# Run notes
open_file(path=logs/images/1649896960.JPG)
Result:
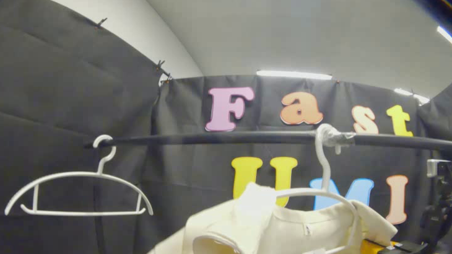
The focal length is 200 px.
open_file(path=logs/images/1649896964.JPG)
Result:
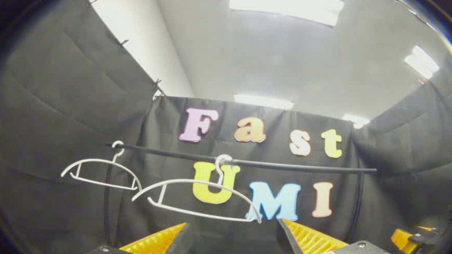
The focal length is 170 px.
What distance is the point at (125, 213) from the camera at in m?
0.86

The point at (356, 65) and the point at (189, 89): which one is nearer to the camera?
point at (356, 65)

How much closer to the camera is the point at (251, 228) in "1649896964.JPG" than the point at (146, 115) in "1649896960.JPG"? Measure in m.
0.46

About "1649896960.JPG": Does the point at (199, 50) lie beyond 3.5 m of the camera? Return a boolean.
false

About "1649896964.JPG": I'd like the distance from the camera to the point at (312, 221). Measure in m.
0.86

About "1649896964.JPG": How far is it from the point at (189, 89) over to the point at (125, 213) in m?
2.76

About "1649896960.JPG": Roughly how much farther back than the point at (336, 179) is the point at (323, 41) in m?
1.08

